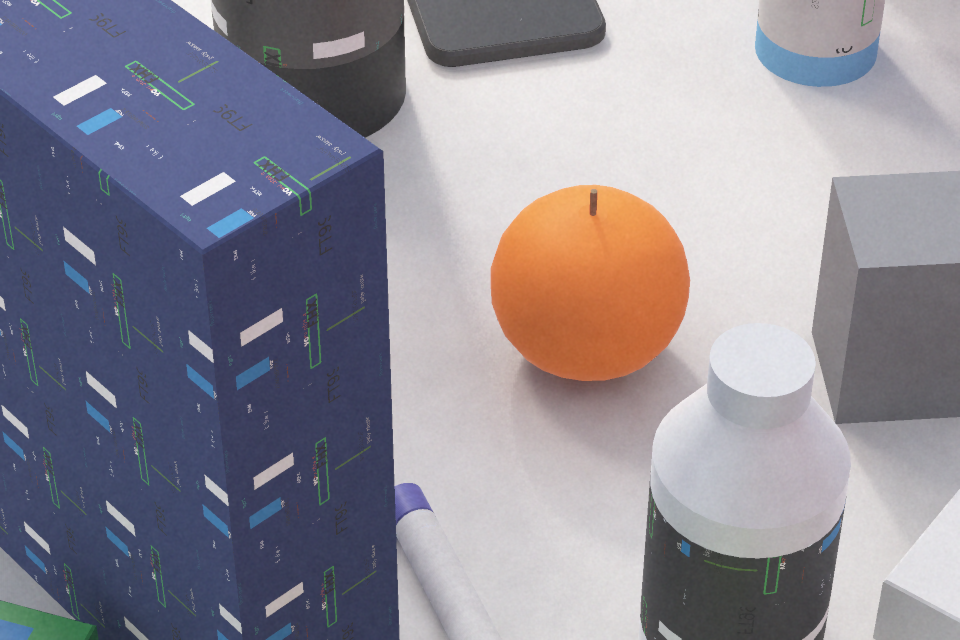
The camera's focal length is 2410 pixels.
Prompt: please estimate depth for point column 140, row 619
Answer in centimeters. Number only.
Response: 73.4

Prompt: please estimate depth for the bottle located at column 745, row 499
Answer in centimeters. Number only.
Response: 68.9

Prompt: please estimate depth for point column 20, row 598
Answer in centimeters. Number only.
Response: 78.8

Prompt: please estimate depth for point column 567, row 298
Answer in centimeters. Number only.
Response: 81.7

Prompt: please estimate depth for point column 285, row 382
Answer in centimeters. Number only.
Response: 62.8

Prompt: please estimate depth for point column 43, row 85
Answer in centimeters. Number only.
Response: 62.4

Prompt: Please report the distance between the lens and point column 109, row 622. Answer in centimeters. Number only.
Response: 75.6

